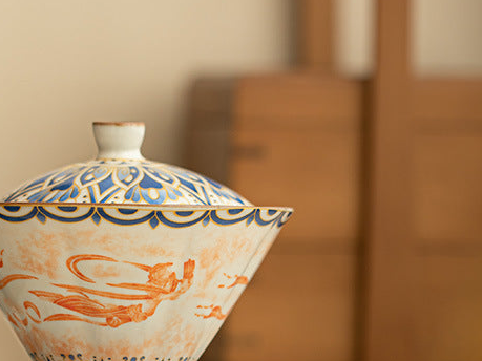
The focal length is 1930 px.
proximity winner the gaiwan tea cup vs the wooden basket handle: The gaiwan tea cup
